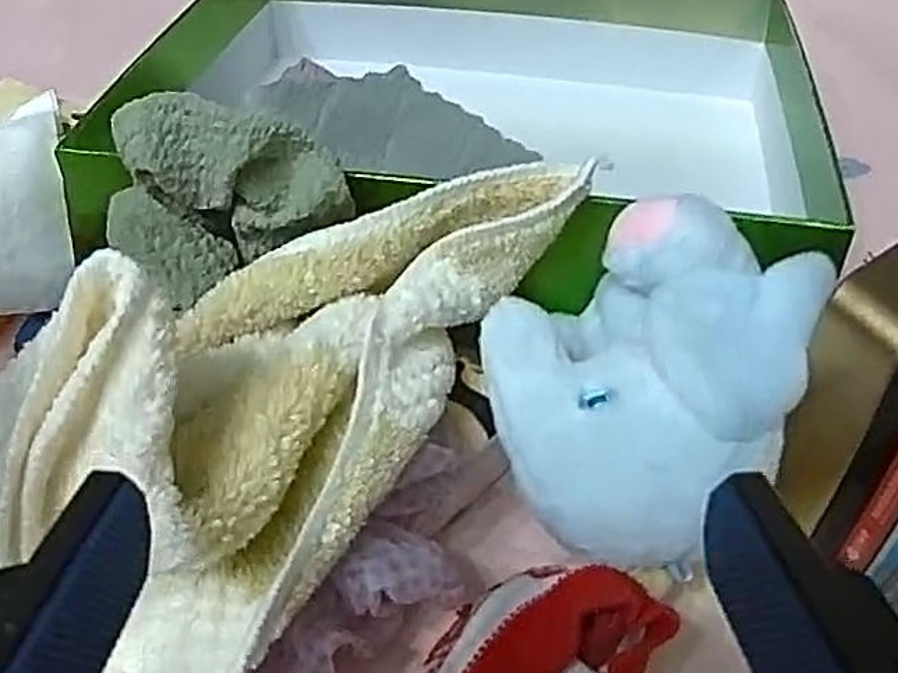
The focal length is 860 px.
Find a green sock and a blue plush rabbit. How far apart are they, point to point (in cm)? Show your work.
Green sock: at (225, 177), depth: about 22.8 cm
Blue plush rabbit: at (643, 395), depth: about 19.8 cm
Offset in the image plane: about 12.0 cm
Depth offset = 22.8 - 19.8 = 3.0 cm
Straight-line distance = sqrt(offset in the image plane^2 + depth offset^2) = sqrt(12.0^2 + 3.0^2) = 12.4 cm
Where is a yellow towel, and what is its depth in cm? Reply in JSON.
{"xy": [225, 422], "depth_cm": 19.0}
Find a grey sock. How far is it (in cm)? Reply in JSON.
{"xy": [378, 114], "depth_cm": 36.4}
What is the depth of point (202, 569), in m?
0.166
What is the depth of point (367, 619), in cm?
19.1
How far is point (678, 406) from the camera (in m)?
0.194
